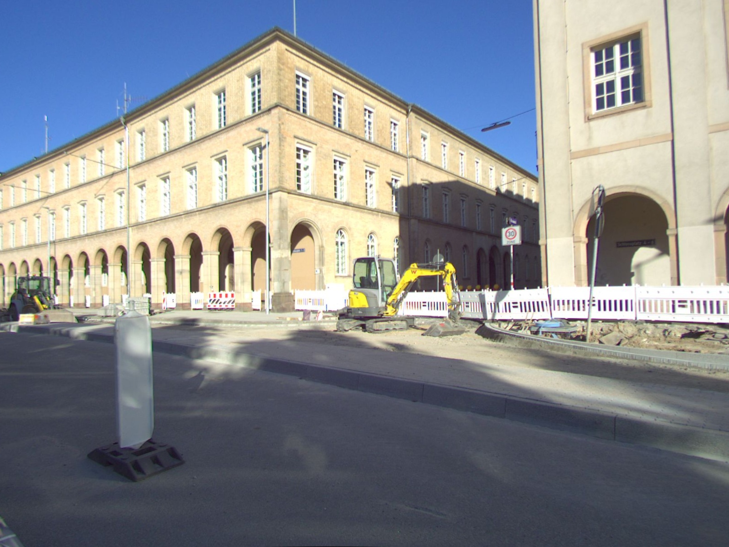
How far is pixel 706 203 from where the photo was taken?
12.5 metres

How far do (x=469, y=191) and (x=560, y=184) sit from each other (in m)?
26.0

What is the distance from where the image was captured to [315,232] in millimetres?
24413

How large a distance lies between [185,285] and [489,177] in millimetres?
29848

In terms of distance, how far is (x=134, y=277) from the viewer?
103ft

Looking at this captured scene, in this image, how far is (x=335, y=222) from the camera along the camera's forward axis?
83.9 ft

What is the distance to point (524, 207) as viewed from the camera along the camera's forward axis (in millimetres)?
51978

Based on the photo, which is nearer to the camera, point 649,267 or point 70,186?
point 649,267

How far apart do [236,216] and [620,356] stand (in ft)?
64.8

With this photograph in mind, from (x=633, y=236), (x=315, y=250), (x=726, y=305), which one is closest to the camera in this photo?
(x=726, y=305)

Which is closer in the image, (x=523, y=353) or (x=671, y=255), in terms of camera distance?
(x=523, y=353)

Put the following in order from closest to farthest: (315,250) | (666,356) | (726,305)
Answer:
1. (666,356)
2. (726,305)
3. (315,250)

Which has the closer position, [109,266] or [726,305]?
[726,305]

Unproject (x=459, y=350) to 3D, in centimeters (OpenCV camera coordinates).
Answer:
(205, 163, 1010)

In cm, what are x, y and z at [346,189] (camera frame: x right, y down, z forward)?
(-106, -479, 2670)

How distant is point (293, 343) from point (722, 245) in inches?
444

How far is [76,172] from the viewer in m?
36.6

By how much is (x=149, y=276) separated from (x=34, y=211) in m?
16.4

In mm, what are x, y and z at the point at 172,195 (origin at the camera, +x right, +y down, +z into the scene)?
(-12279, -4849, 28252)

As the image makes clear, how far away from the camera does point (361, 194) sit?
2776 centimetres

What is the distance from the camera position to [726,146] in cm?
1230

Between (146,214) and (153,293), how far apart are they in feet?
17.3

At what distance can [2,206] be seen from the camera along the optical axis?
45.4 metres
